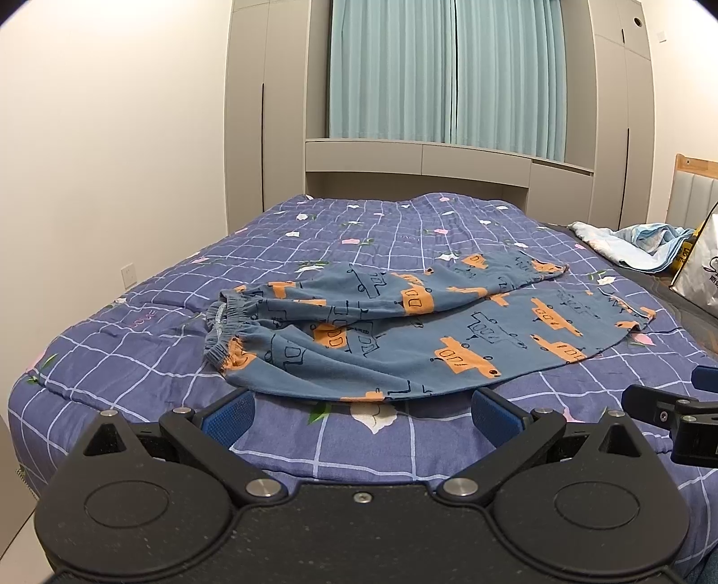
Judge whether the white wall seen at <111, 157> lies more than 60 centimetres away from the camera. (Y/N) Y
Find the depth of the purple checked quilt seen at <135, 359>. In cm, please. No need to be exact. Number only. 31
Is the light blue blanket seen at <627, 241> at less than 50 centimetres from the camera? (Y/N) N
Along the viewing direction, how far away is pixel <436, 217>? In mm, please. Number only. 1114
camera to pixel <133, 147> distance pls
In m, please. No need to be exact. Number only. 1.12
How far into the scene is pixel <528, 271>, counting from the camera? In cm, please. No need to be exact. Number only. 60
